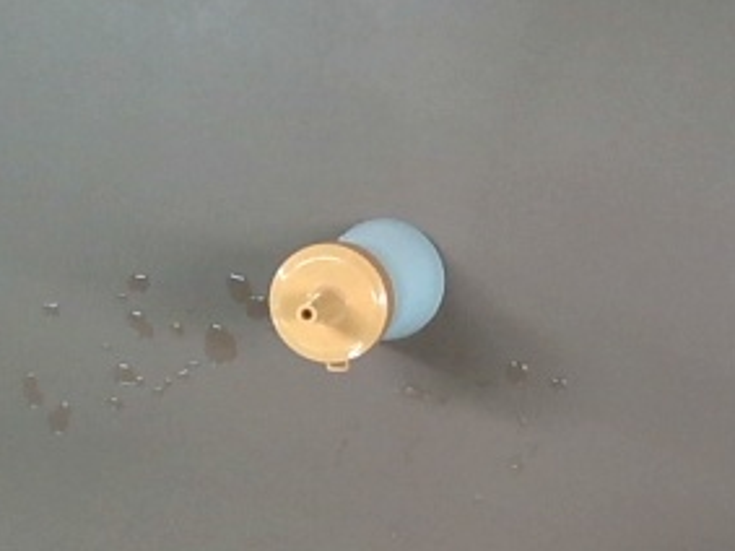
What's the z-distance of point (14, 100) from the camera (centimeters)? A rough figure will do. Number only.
65
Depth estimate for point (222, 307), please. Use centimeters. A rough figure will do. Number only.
63
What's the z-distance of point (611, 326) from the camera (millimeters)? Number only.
591
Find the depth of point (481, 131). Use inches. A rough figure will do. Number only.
24
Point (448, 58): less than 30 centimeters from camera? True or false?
False.
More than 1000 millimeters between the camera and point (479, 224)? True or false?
False.
